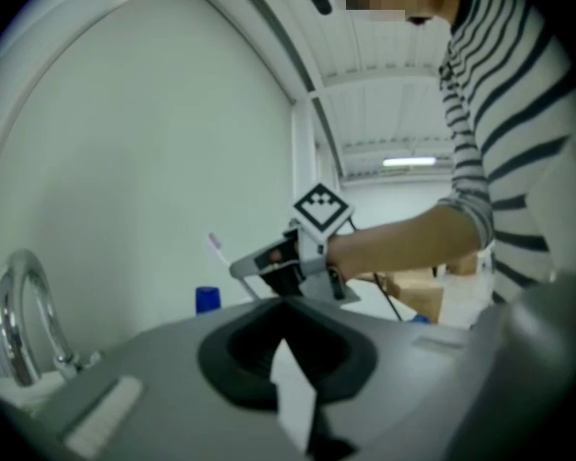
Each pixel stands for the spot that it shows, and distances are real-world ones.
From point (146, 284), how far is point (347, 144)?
10.238 ft

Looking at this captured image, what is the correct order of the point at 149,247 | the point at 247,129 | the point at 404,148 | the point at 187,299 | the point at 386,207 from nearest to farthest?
the point at 149,247
the point at 187,299
the point at 247,129
the point at 404,148
the point at 386,207

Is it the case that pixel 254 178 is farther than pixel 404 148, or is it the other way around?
pixel 404 148

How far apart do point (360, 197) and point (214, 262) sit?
403.9 centimetres

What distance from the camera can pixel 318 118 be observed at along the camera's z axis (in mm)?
1613

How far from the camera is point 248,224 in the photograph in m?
0.71

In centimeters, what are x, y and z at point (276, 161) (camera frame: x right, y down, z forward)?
(-7.7, -49.1, 99.4)

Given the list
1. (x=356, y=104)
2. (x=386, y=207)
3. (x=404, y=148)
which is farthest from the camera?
(x=386, y=207)

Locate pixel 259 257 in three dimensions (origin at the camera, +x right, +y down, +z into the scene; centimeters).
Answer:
(-3.6, 3.4, 18.8)

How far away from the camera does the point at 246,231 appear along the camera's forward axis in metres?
0.70

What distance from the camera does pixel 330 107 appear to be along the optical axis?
4.706ft

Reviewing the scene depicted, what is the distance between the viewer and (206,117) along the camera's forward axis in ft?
1.51

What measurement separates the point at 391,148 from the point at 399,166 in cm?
108.7

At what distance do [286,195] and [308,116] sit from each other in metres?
0.88

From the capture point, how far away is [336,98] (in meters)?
1.44

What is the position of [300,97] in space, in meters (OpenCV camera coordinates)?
(0.146, -1.383, 1.232)

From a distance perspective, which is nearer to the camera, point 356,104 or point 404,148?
point 356,104

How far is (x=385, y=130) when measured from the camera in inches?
74.58

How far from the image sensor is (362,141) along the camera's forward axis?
2.29 metres

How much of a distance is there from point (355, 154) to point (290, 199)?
2143mm

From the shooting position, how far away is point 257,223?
30.51 inches

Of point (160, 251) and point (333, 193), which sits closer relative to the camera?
point (333, 193)

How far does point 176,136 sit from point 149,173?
6.51 inches
